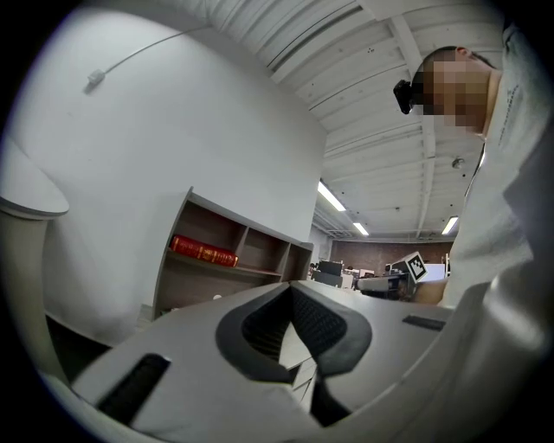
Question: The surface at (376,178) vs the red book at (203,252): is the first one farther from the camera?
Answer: yes

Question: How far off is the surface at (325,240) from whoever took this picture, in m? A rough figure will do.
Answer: 5.03 meters

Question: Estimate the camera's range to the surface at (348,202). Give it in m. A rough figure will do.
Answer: 3.08 meters

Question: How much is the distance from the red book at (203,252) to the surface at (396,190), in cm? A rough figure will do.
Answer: 313 centimeters

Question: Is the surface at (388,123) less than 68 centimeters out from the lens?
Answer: no

